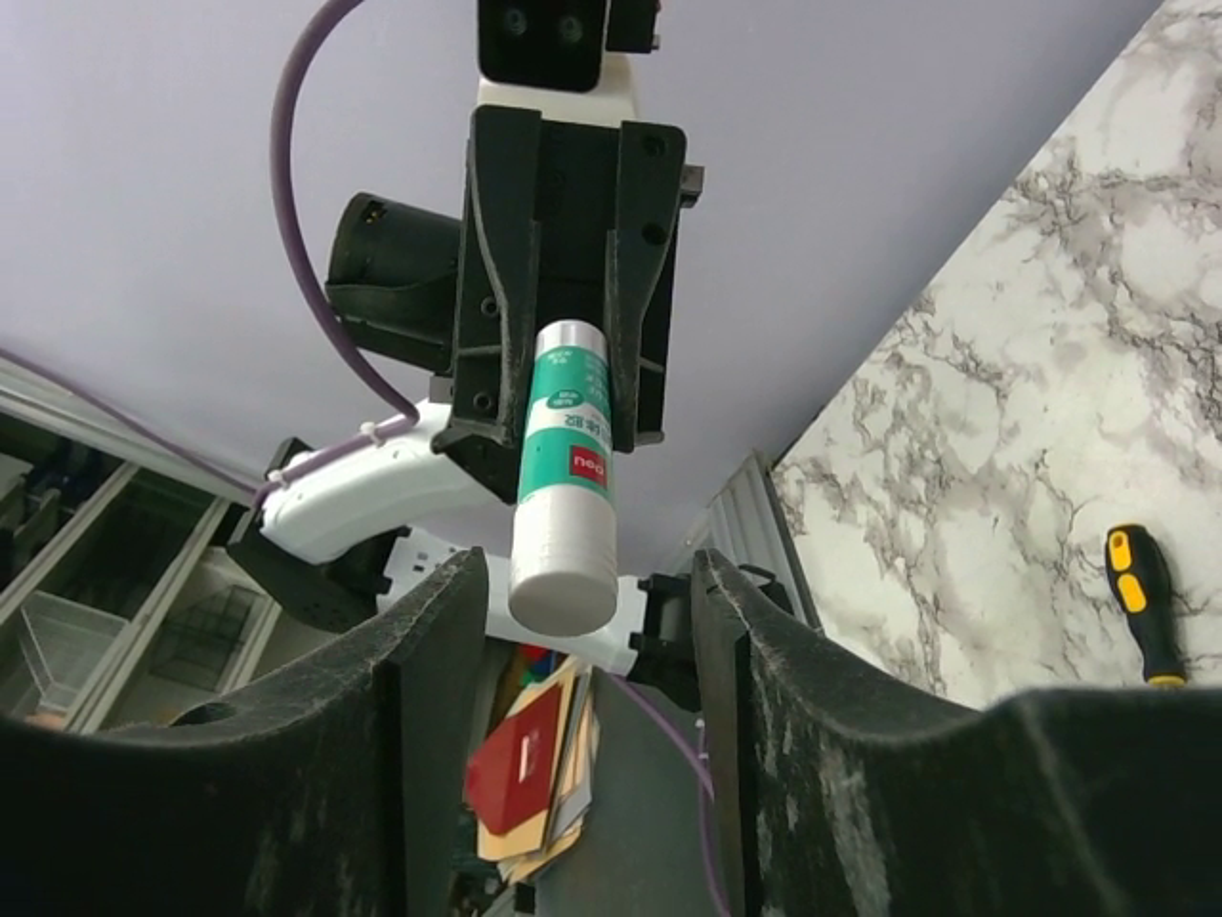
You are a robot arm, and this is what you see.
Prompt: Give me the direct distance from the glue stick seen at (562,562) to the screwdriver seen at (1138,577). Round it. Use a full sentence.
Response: Between the glue stick seen at (562,562) and the screwdriver seen at (1138,577), the distance is 37 centimeters.

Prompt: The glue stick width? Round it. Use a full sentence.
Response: The estimated width of the glue stick is 2 centimeters.

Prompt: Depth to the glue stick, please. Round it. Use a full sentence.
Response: Looking through the camera, the glue stick is about 13 centimeters away.

